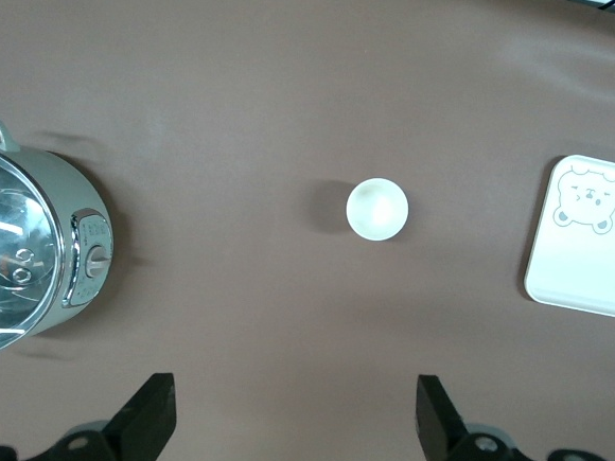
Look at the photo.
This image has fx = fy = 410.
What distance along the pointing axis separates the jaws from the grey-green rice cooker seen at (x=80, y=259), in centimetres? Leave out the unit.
31.0
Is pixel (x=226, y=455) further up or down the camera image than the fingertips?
down
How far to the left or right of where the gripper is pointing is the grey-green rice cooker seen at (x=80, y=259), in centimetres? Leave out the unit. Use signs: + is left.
27.0
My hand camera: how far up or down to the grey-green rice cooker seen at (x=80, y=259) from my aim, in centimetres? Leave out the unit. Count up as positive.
1.5
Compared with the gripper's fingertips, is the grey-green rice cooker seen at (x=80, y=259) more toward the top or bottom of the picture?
top
